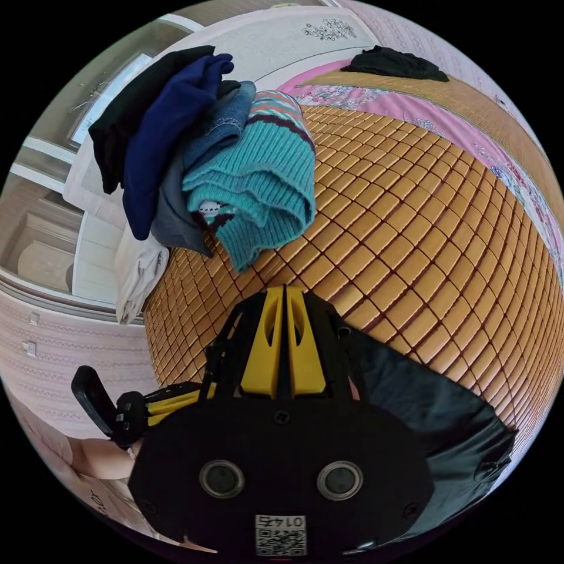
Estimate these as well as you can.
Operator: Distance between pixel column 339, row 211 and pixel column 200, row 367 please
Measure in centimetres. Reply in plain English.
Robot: Taking depth into account, pixel column 339, row 211 and pixel column 200, row 367 are 32.8 centimeters apart.
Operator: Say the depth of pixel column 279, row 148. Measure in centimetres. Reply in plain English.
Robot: From the viewpoint of this photo, pixel column 279, row 148 is 15.0 centimeters away.
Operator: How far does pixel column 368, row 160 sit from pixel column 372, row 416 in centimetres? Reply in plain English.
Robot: Pixel column 368, row 160 lies at a distance from pixel column 372, row 416 of about 29.4 centimeters.
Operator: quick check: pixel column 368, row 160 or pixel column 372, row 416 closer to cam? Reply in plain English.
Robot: Between pixel column 368, row 160 and pixel column 372, row 416, the lens is nearest to pixel column 372, row 416.
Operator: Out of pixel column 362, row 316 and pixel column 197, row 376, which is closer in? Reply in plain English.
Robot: Of pixel column 362, row 316 and pixel column 197, row 376, the camera is closer to pixel column 362, row 316.
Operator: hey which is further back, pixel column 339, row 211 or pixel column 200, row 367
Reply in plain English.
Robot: Comparing pixel column 339, row 211 with pixel column 200, row 367, the object at greater depth is pixel column 200, row 367.
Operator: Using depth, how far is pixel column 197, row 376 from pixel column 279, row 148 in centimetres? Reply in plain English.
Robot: In the real scene, pixel column 197, row 376 and pixel column 279, row 148 are separated by 36.5 centimeters, point to point.
